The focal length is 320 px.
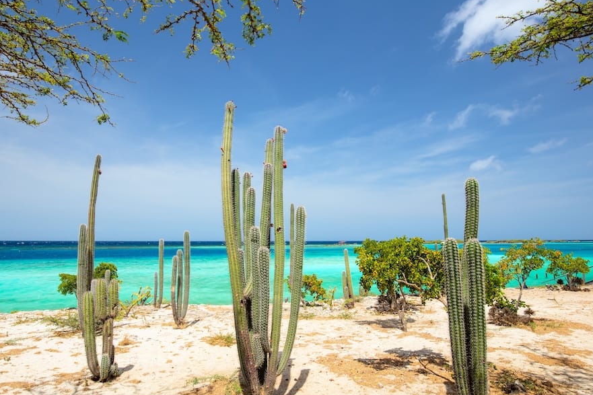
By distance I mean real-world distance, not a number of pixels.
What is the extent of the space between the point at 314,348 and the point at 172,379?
335cm

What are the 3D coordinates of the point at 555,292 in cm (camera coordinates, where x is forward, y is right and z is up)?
(1729, 1299, -478)

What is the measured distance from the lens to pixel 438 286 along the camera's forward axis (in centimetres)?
839

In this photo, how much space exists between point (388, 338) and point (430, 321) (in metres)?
2.94

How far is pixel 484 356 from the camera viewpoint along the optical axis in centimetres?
410

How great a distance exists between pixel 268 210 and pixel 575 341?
8587 mm

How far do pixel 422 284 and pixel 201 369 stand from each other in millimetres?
6295

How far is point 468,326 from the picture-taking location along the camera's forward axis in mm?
4145

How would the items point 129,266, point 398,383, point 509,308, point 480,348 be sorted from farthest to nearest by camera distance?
point 129,266
point 509,308
point 398,383
point 480,348

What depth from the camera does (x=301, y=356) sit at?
281 inches

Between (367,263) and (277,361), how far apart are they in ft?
18.9

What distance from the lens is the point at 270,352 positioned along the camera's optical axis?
470 cm

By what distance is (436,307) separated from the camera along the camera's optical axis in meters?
13.7

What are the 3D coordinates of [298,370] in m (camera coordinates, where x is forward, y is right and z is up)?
(6.25, 0.00, -3.33)

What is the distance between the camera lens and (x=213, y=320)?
11062 mm

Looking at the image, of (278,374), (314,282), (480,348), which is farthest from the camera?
(314,282)

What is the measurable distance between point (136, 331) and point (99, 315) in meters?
4.11

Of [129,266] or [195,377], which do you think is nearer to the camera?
[195,377]

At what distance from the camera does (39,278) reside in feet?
77.8

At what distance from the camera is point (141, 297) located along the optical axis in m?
13.8

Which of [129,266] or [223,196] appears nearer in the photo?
[223,196]

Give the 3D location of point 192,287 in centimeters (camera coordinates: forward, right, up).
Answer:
(2307, -773, -660)

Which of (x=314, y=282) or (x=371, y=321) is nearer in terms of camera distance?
(x=371, y=321)
